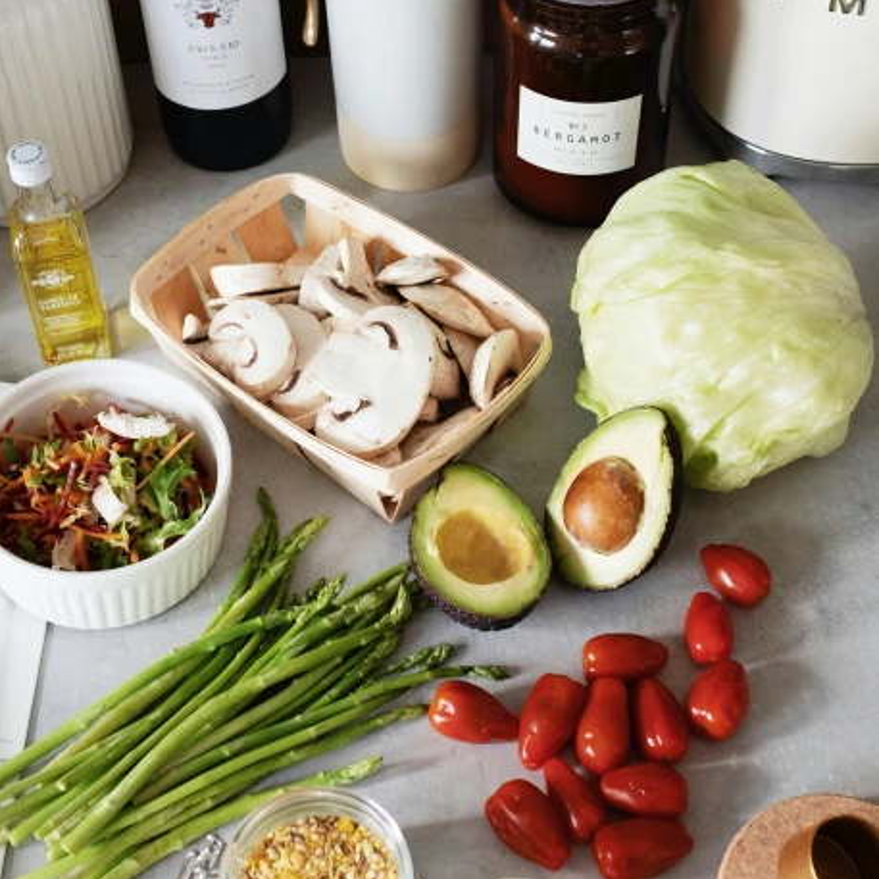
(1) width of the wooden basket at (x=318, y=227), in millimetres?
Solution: Around 105 millimetres, I'd say.
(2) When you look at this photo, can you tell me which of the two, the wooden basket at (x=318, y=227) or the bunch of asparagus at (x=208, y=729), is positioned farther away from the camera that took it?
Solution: The more distant is the wooden basket.
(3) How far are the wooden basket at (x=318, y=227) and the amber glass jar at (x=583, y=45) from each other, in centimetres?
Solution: 14.8 centimetres
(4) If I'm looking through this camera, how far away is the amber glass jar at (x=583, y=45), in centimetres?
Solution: The amber glass jar at (x=583, y=45) sits about 91.7 centimetres away.
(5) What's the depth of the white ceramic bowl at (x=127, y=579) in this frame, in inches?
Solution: Its depth is about 33.1 inches.
